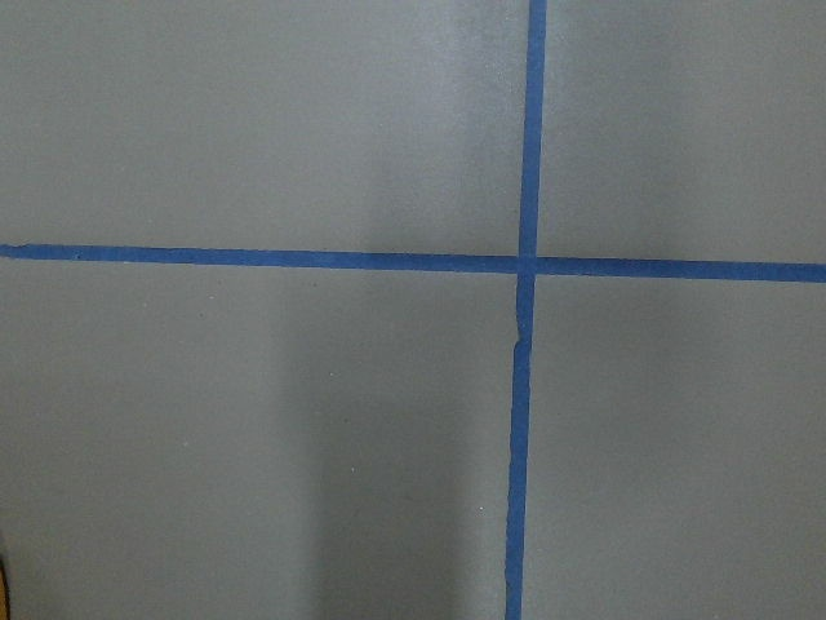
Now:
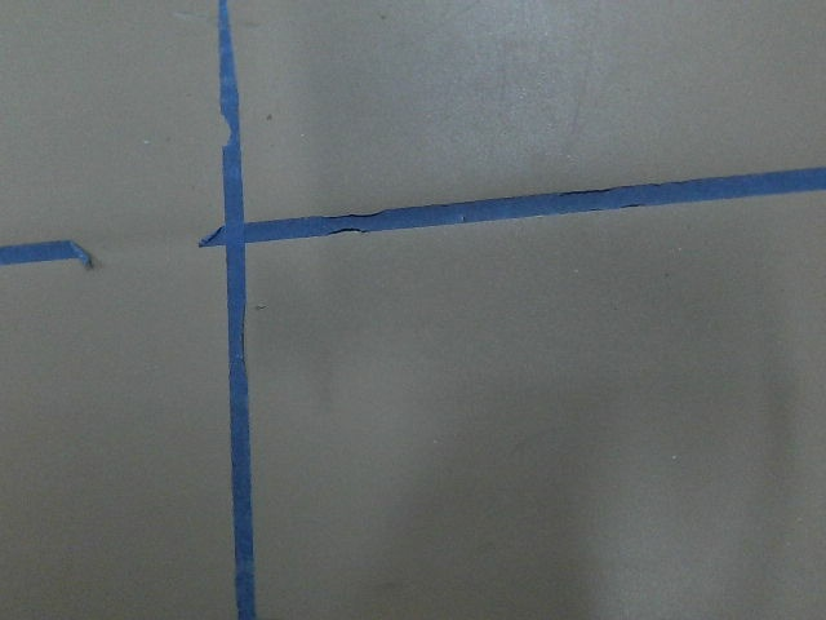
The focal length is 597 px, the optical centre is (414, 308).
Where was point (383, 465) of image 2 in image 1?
[3, 425]
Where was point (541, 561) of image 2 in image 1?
[93, 505]
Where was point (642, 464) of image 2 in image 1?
[165, 446]
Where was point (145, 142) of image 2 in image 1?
out of view
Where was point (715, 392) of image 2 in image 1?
[219, 401]
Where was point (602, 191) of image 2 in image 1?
[168, 249]
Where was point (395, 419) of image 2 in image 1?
[15, 393]
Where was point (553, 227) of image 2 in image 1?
[133, 271]
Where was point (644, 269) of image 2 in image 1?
[187, 308]
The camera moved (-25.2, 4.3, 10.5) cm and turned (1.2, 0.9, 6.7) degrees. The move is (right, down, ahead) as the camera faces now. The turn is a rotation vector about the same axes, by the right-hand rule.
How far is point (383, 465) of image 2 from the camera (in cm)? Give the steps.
Same point in image 1: (3, 425)
Lens distortion: small
With the camera's turn undone = (3, 425) rotated by (-1.2, -0.9, -6.7) degrees = (4, 488)
Shift in x = 4 - 383 = -379 px
Pixels from centre = 4 - 414 = -410 px
Depth = (focal length * move right - pixels from centre * move ahead) / shift = (597 * (-25.2) - (-410) * 10.5) / (-379) = (-15044.4 - (-4305)) / (-379) = -10739.4 / (-379) = 28.3 cm
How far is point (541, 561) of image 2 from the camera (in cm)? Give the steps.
Same point in image 1: (93, 505)
Lens distortion: small
With the camera's turn undone = (93, 505) rotated by (-1.2, -0.9, -6.7) degrees = (105, 558)
Shift in x = 105 - 541 = -436 px
Pixels from centre = 105 - 414 = -309 px
Depth = (focal length * move right - pixels from centre * move ahead) / shift = (597 * (-25.2) - (-309) * 10.5) / (-436) = (-15044.4 - (-3244.5)) / (-436) = -11799.9 / (-436) = 27.1 cm
